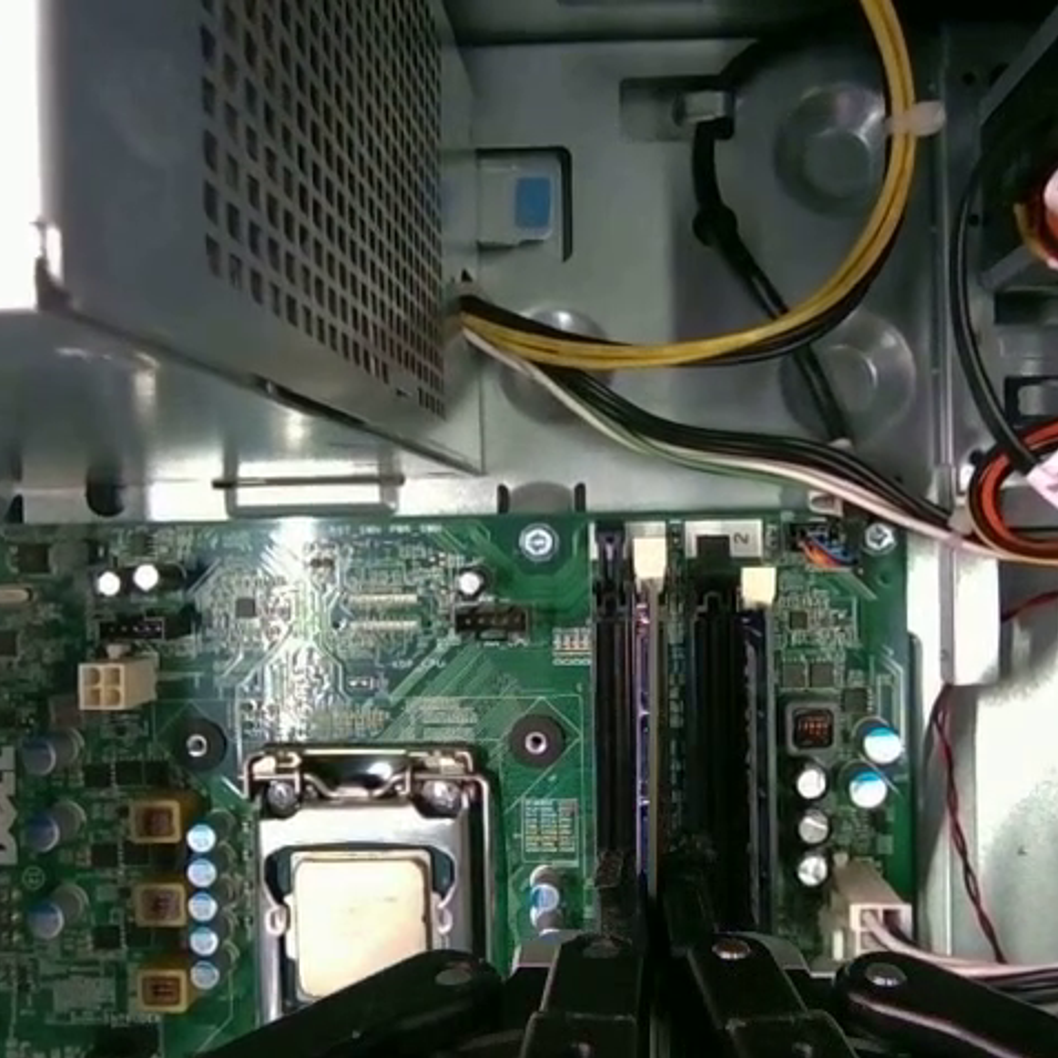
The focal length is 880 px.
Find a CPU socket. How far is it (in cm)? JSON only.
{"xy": [371, 832], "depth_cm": 18.6}
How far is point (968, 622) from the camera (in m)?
0.19
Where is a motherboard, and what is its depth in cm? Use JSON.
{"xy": [220, 770], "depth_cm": 19.2}
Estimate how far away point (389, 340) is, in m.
0.12
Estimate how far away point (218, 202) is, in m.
0.07
